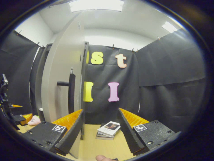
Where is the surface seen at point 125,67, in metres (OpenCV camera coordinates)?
(0.301, -0.241, 1.132)

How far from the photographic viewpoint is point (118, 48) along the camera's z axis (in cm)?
123.7

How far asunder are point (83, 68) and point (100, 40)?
1.194 meters

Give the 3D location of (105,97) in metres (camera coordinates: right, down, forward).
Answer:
(-0.023, 0.267, 0.962)

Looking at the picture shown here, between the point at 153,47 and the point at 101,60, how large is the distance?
908 millimetres

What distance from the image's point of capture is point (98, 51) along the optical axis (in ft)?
3.757

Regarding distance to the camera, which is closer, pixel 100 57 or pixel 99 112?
pixel 99 112

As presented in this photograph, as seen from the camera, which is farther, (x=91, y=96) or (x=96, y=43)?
(x=96, y=43)

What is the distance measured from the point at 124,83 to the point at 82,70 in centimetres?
76.7

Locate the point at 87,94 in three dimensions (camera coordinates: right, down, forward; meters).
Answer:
(-0.248, 0.200, 0.876)

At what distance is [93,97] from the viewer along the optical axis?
0.925 m

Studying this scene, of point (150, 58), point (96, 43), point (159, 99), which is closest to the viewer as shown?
point (159, 99)

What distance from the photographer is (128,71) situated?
1.113m

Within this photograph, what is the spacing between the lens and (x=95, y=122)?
0.813m

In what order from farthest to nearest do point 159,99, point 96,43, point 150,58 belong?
point 96,43 > point 150,58 > point 159,99

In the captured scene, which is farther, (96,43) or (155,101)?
(96,43)

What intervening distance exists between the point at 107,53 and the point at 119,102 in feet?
3.043

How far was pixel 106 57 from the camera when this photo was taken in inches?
45.07

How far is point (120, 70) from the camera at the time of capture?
1.111 m

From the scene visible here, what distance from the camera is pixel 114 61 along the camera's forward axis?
1.137 m

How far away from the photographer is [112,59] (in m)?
1.143

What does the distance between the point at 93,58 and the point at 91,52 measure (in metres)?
0.151

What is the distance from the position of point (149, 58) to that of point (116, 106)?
3.147 feet
